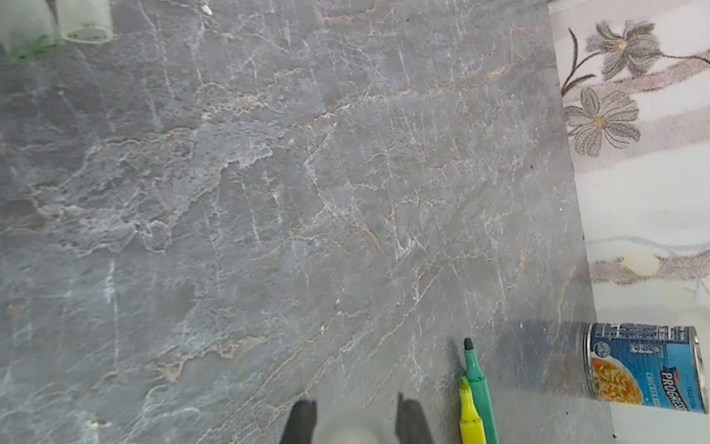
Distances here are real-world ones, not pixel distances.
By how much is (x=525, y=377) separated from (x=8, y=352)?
0.395m

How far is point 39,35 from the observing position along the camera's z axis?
0.428 feet

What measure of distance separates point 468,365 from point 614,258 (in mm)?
494

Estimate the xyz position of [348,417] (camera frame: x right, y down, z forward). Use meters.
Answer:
(-0.001, 0.033, 0.092)

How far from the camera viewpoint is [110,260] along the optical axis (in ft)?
0.519

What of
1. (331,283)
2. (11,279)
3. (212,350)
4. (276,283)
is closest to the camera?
(11,279)

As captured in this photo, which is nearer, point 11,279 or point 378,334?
point 11,279

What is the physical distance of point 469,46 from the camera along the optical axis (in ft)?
1.335

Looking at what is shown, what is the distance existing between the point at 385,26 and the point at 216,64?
0.146m

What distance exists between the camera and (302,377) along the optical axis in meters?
0.222

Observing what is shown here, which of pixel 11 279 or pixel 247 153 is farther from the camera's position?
pixel 247 153

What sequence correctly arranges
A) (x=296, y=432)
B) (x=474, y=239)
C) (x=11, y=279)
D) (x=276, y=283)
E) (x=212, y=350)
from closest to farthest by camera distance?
(x=296, y=432)
(x=11, y=279)
(x=212, y=350)
(x=276, y=283)
(x=474, y=239)

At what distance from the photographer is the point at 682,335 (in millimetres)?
532

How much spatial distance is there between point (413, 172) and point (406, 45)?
0.086 metres

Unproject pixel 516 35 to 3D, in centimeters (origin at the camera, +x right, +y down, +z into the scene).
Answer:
(18.6, -20.0, 51.3)

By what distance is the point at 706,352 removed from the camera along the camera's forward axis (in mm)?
663

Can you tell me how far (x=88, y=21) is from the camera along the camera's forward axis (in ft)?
0.464

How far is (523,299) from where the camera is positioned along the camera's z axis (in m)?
0.447

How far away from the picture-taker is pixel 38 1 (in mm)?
130

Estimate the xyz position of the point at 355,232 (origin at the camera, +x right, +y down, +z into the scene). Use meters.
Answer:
(0.001, 0.004, 0.258)

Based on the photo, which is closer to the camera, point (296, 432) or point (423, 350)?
point (296, 432)

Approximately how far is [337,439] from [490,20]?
0.454m

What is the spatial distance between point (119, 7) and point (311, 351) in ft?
0.518
